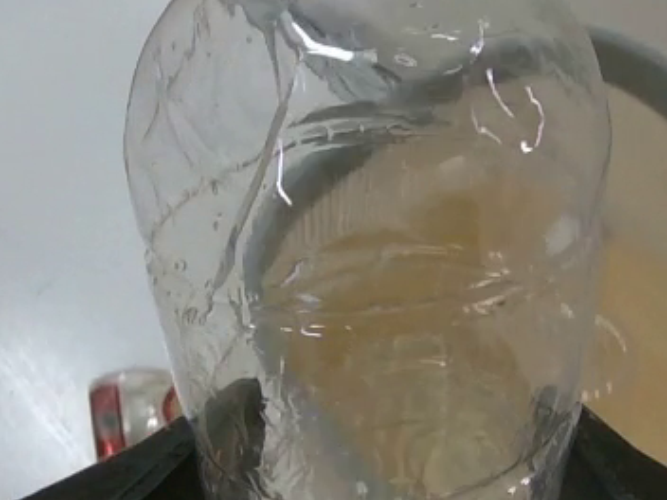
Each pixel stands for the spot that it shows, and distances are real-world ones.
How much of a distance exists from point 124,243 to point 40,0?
27.9cm

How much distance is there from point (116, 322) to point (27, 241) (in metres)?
0.101

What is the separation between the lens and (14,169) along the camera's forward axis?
2.123 feet

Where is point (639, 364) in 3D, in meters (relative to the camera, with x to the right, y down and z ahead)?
(0.170, 0.063, 0.392)

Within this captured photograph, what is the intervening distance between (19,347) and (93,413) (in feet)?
0.332

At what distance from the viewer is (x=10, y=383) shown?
1.816ft

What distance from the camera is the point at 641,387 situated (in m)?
0.389

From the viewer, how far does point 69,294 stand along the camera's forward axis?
0.592 m

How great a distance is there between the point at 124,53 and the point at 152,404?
0.359m

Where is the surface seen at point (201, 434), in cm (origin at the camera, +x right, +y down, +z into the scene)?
(-2.0, 2.8, 11.4)

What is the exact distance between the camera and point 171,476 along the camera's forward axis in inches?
3.81

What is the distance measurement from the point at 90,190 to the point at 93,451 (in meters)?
0.221

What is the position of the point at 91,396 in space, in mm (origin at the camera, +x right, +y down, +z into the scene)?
(-160, 99, 512)

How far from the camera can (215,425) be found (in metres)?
0.119

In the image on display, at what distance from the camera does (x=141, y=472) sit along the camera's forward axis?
9.8 cm

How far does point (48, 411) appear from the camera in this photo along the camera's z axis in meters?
0.545

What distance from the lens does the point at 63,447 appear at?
0.532 m
